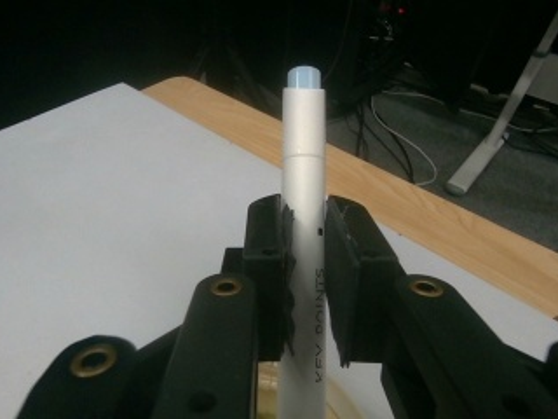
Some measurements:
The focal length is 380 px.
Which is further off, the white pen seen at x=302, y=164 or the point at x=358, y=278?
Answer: The white pen seen at x=302, y=164 is more distant.
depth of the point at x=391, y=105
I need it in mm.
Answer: Somewhere near 1784 millimeters.
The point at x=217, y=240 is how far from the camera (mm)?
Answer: 310 millimeters.
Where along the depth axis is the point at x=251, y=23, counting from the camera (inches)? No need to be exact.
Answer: Approximately 60 inches.
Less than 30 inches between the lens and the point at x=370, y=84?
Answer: no
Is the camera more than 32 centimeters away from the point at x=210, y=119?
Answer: yes
